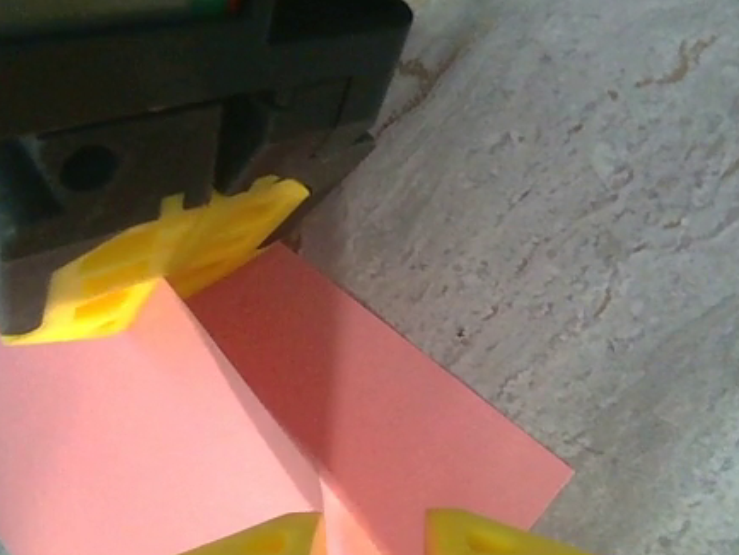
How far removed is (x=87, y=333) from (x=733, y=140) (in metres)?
0.12

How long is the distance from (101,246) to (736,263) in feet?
0.35

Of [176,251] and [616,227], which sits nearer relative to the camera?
[176,251]

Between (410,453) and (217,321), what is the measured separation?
0.167 ft

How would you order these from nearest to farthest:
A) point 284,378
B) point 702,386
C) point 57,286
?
point 57,286 < point 702,386 < point 284,378

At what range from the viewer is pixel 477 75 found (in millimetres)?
141

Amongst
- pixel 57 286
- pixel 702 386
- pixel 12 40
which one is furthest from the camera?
pixel 702 386

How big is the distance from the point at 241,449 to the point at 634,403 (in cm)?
7.9

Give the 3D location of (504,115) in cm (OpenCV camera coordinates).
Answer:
(2.7, -3.3, 13.8)

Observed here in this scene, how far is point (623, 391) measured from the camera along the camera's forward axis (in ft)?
0.40

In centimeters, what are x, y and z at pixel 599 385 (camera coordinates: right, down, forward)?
(4.3, 2.0, 12.5)

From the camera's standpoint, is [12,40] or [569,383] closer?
[12,40]

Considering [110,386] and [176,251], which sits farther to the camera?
[110,386]

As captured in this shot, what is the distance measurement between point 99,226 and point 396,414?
7.7 centimetres

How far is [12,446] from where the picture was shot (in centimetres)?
16.1

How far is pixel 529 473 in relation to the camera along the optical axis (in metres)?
0.13

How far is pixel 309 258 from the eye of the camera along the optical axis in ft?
0.48

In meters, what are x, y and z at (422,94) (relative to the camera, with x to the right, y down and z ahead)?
(0.011, -0.039, 0.144)

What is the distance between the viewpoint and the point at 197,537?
5.61 inches

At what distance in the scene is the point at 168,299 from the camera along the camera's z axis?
0.445 feet

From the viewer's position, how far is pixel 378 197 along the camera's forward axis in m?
0.14

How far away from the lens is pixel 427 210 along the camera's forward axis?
0.14 metres

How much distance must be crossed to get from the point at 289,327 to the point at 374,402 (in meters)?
0.03
